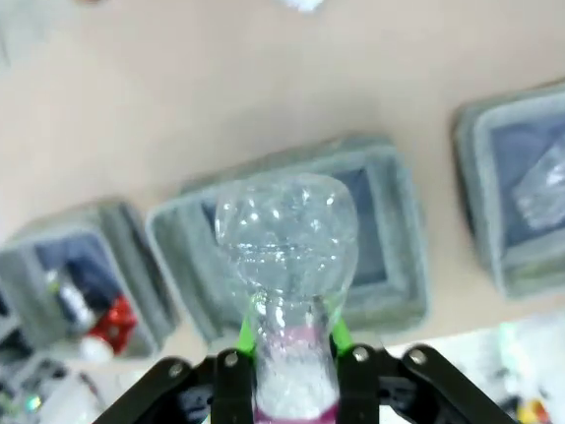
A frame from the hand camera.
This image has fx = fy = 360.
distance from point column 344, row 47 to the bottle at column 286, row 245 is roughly 32.2 cm
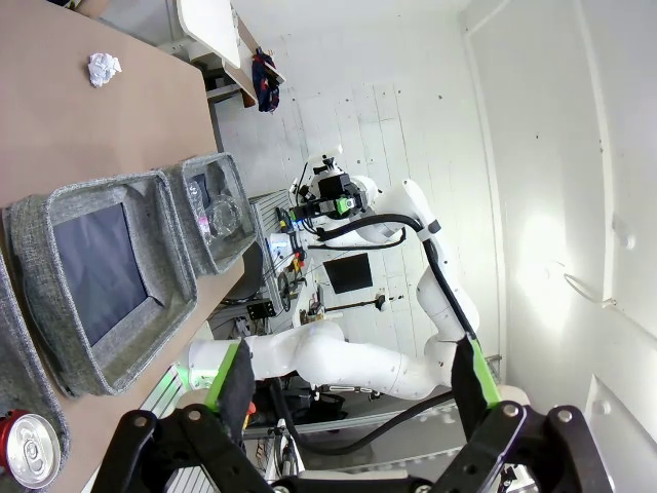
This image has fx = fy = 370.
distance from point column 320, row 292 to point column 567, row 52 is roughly 245.9 cm
